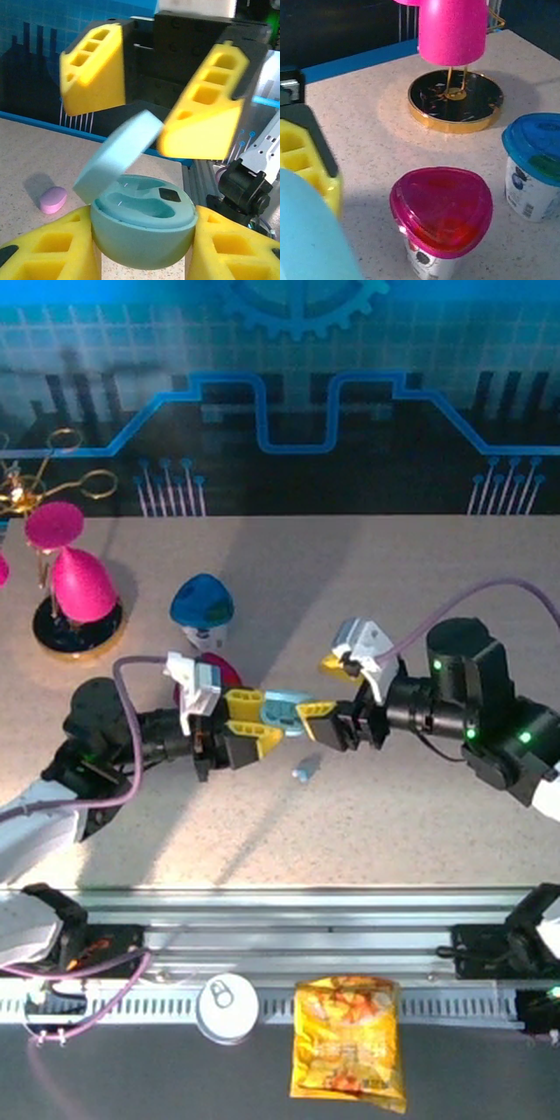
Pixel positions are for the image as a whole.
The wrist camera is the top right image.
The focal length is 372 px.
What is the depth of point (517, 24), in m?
0.781
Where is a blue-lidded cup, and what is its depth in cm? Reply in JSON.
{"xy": [549, 157], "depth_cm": 38.5}
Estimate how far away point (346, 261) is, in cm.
11.2
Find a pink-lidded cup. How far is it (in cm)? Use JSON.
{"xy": [441, 214], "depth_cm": 33.5}
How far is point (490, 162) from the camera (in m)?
0.524
